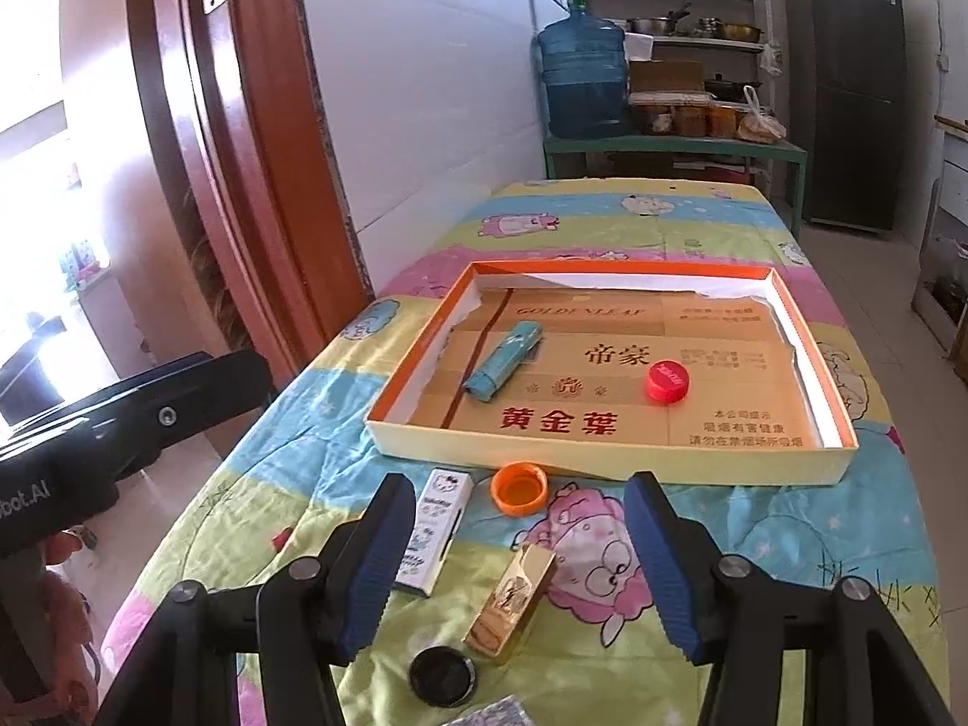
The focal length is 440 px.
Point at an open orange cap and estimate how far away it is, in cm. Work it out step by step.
Position in the image: (518, 486)
Opposite edges: (488, 489), (548, 489)
Size in pixels = 548 - 488 = 60 px
Actual size: about 3.4 cm
Distance from the camera = focal length * actual size / size in pixels = 440 * 3.4 / 60 = 24.9 cm
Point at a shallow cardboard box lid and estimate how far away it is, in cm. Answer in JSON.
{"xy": [599, 451], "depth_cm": 22.8}
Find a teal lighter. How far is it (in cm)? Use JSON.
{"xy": [504, 361], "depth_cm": 32.0}
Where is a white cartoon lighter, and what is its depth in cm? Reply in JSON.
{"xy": [433, 533], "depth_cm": 21.8}
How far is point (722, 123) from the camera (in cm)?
108.4
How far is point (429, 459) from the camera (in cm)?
26.6
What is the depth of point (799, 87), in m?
1.543
